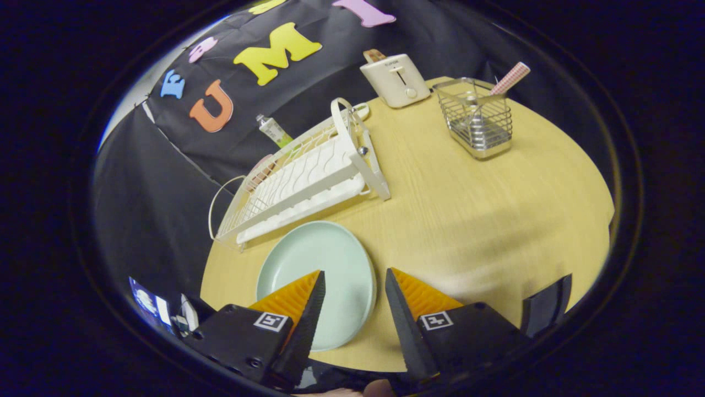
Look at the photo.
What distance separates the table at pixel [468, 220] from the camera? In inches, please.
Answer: approximately 5.9 in
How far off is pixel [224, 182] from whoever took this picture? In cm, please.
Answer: approximately 97.2 cm
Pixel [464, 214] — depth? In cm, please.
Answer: approximately 15.7 cm
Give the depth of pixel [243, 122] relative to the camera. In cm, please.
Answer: approximately 67.3 cm
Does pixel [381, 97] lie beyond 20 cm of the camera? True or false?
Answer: true
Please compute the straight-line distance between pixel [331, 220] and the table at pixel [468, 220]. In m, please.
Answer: approximately 0.192 m
